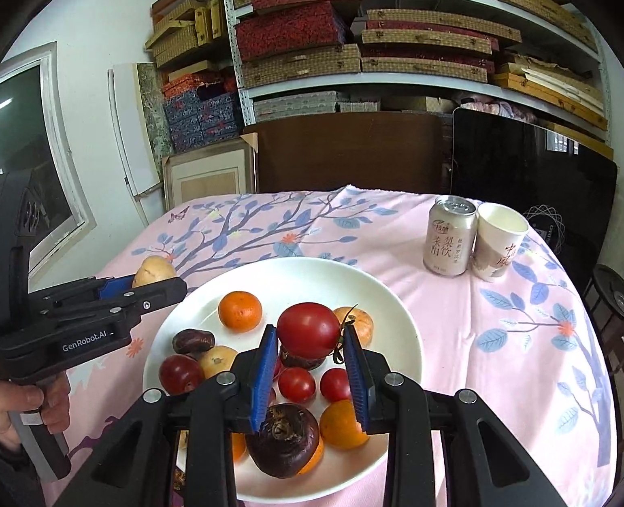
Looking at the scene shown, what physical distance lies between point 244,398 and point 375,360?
0.053 meters

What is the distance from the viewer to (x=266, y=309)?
27.1cm

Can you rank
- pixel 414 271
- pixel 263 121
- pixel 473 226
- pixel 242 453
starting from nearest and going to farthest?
pixel 242 453, pixel 473 226, pixel 414 271, pixel 263 121

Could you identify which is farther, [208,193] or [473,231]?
[208,193]

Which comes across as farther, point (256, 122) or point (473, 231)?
point (256, 122)

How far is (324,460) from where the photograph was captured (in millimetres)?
133

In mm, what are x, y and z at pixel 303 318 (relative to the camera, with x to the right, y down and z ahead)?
(-4, 32, 119)

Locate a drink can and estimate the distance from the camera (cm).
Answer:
(449,241), 26.0 cm

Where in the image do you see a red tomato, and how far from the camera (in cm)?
(308, 330), 11.6 cm

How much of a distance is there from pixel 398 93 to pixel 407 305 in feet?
3.455

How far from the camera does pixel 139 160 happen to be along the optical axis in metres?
1.124

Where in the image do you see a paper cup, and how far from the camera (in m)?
(497, 242), 0.229 m

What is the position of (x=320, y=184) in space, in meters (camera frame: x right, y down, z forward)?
(0.038, -0.313, 1.096)

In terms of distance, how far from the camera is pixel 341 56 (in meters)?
0.774

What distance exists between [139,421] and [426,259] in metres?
0.330

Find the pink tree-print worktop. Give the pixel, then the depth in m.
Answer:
(491, 317), 0.218 m

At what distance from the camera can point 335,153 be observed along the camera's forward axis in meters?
1.011

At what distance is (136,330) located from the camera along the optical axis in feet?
0.879

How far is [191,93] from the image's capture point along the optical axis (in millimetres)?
1091

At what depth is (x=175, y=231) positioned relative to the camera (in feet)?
1.634

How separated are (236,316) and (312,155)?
95.6cm
